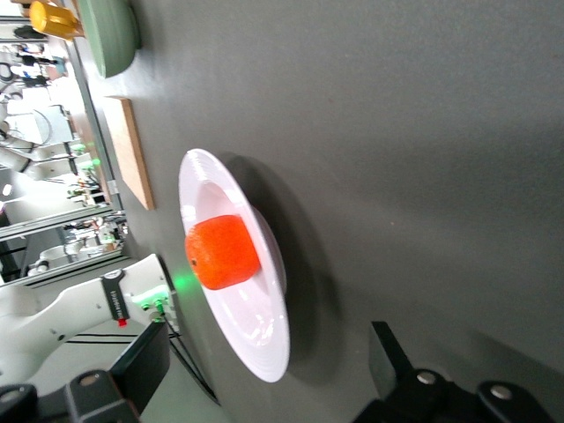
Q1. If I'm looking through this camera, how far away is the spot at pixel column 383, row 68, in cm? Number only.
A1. 14.9

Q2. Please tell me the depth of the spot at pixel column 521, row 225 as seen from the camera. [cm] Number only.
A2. 11.8

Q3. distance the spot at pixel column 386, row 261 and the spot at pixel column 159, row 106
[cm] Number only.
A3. 42.0

